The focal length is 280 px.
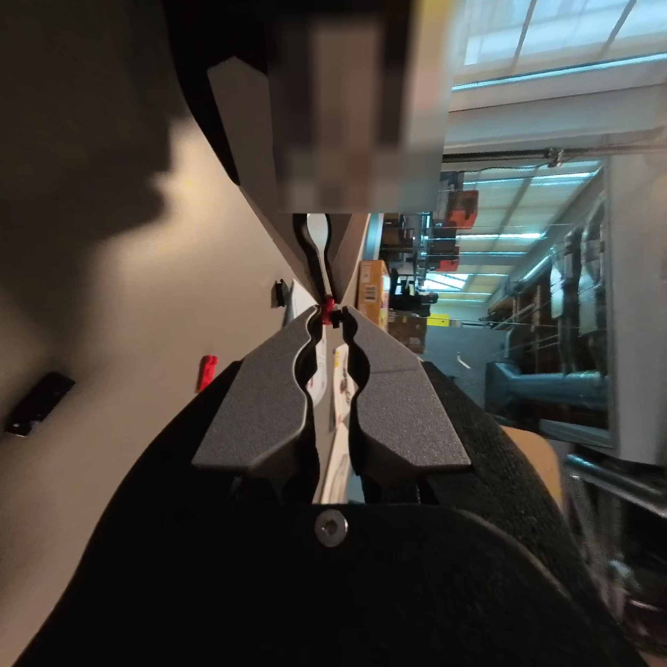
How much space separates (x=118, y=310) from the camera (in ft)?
0.41

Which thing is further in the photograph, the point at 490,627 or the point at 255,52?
the point at 255,52

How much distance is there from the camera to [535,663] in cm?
3.7

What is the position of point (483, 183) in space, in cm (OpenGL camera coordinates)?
(216.4, 215.9, -403.0)

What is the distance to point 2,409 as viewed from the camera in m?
0.09

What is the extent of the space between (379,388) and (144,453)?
63mm

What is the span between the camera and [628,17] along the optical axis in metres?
2.14

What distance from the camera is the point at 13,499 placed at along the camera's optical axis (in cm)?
9.5

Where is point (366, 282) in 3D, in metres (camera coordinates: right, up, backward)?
(0.064, 0.098, -0.542)

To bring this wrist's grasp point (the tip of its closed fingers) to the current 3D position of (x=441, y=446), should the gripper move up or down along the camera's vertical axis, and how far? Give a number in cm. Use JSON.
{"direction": "down", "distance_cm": 4.1}

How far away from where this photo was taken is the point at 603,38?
7.461 feet

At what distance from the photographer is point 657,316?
7.545 feet

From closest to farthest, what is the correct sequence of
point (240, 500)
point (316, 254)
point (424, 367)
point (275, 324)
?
1. point (240, 500)
2. point (424, 367)
3. point (316, 254)
4. point (275, 324)

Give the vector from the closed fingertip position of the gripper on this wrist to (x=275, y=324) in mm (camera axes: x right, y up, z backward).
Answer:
(-53, -6, -104)

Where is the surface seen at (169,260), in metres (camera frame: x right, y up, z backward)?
(-0.085, 0.038, -0.146)

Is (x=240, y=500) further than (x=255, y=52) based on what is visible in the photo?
No

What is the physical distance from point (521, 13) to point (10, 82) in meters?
3.60

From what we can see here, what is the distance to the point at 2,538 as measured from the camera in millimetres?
94

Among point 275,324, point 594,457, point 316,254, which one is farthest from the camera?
point 594,457

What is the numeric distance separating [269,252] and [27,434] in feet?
0.59

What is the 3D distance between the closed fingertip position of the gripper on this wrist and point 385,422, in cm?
8.8

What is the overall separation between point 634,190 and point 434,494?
388.9cm

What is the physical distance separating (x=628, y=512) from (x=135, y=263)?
4.07m

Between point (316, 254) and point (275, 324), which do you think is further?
point (275, 324)

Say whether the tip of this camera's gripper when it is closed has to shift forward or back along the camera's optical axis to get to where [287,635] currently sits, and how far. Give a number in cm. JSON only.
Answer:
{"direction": "back", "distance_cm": 11.4}

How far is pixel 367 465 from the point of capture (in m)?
0.07

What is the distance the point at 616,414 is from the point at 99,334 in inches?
129.21
